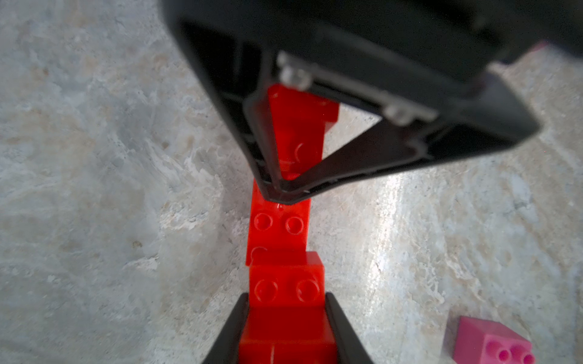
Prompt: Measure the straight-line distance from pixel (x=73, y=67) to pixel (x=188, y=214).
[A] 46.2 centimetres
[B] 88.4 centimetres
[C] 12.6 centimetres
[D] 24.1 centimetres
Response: [C]

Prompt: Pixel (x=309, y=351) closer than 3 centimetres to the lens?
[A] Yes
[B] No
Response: [B]

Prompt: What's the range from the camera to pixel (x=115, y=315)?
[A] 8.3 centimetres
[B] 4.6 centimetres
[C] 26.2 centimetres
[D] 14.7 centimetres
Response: [D]

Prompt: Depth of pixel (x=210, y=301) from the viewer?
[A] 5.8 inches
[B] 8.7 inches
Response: [A]

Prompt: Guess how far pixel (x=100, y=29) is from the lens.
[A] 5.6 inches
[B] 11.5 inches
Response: [A]

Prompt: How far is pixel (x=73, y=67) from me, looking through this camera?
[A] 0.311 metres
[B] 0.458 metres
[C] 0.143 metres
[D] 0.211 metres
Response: [C]

